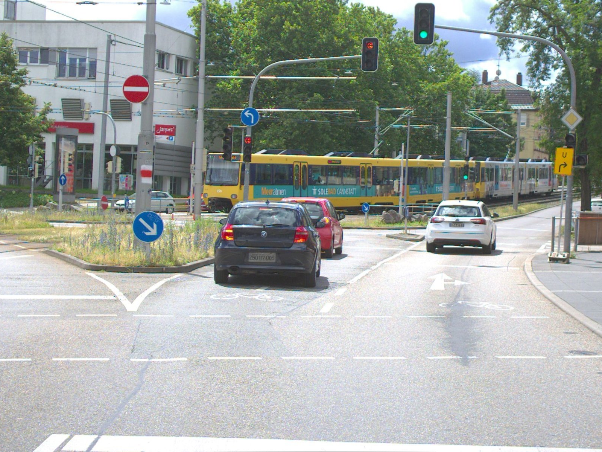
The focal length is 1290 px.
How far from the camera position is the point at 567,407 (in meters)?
9.71

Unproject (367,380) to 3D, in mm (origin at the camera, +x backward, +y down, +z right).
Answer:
(-10848, 1293, 560)

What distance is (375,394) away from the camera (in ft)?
33.0

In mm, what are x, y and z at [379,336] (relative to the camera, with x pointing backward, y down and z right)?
(-14356, 1218, 868)

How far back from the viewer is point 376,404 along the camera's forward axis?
31.6 ft

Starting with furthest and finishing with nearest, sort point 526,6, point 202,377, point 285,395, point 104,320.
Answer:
point 526,6 → point 104,320 → point 202,377 → point 285,395

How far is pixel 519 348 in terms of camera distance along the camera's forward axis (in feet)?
44.3

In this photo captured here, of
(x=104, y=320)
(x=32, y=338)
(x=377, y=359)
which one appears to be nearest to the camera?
(x=377, y=359)

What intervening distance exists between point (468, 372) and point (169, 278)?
11151mm

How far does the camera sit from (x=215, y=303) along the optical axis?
1787cm

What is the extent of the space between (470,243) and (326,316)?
20139mm

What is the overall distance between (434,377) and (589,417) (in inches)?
79.2

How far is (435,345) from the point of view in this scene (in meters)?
13.5

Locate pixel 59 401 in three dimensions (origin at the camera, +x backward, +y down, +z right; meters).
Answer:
(-9.47, 1.28, -1.77)

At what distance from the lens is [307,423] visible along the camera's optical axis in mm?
8694

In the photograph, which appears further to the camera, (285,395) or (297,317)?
(297,317)

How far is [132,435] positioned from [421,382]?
335 centimetres

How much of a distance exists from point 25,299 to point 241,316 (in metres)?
3.54

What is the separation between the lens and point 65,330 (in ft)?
46.4

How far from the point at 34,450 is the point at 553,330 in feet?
29.8

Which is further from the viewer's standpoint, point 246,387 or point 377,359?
point 377,359

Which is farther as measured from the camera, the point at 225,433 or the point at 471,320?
the point at 471,320

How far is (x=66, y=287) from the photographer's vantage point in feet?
64.7
